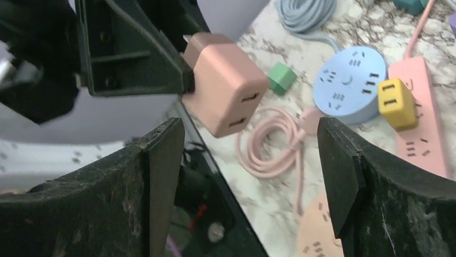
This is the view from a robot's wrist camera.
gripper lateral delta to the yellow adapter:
Right 137 mm.
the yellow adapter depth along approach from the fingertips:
106 mm.
